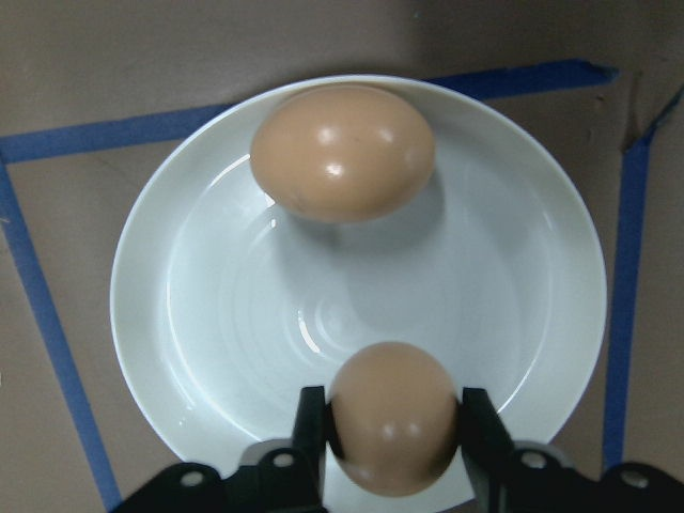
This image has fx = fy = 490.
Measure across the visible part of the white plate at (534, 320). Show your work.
Actual size ≈ 17.8 cm
Opposite edges: (110, 291), (599, 244)
Size in the image = √((599 - 110)² + (291 - 244)²) = 491 px
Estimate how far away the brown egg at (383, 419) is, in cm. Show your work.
Actual size ≈ 3.6 cm
Opposite edges: (330, 418), (456, 421)
Size in the image = √((456 - 330)² + (421 - 418)²) = 126 px
Distance from the camera = focal length · actual size / size in the image = 490 · 3.6 / 126 = 14.0 cm
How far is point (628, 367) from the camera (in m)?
0.21
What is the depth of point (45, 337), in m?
0.21
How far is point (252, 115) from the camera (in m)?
0.17
